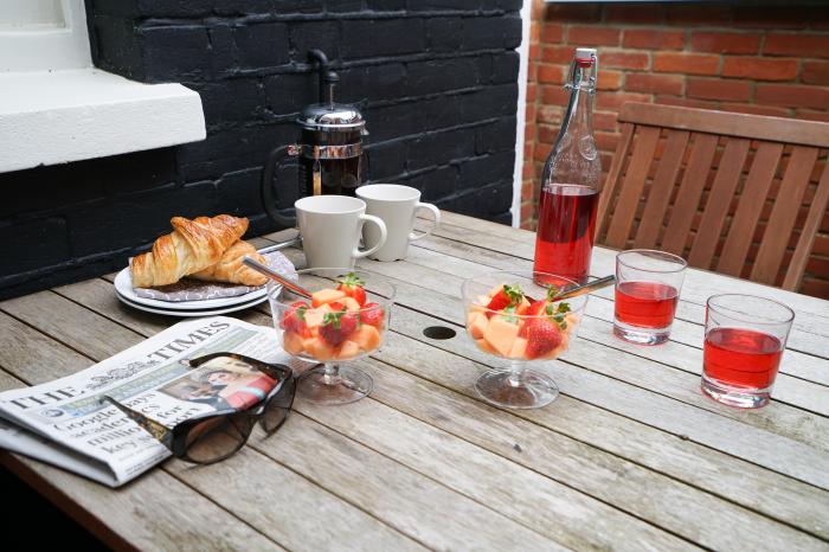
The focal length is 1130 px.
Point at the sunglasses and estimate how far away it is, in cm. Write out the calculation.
Location: (227, 417)
Endpoints: (156, 438), (294, 382)
Apparent span = sqrt((294 - 156)**2 + (438 - 382)**2) = 149 px
Physical span ~ 13.8 cm
Depth = focal length * physical span / apparent span = 1130 * 13.8 / 149 = 104.7 cm
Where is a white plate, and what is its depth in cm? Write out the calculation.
Location: (179, 305)
Endpoints: (115, 290), (264, 296)
Apparent span = sqrt((264 - 115)**2 + (296 - 290)**2) = 149 px
Physical span ~ 17.3 cm
Depth = focal length * physical span / apparent span = 1130 * 17.3 / 149 = 131.2 cm
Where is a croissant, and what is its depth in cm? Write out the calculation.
Location: (186, 249)
Endpoints: (133, 278), (245, 218)
Apparent span = sqrt((245 - 133)**2 + (278 - 218)**2) = 127 px
Physical span ~ 14.6 cm
Depth = focal length * physical span / apparent span = 1130 * 14.6 / 127 = 129.9 cm
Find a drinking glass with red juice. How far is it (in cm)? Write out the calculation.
Location: (743, 348)
Endpoints: (733, 405), (752, 296)
Apparent span = sqrt((752 - 733)**2 + (405 - 296)**2) = 111 px
Physical span ~ 11.1 cm
Depth = focal length * physical span / apparent span = 1130 * 11.1 / 111 = 113.0 cm
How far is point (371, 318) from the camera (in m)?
1.106
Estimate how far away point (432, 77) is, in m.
1.928
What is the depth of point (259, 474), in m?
1.014
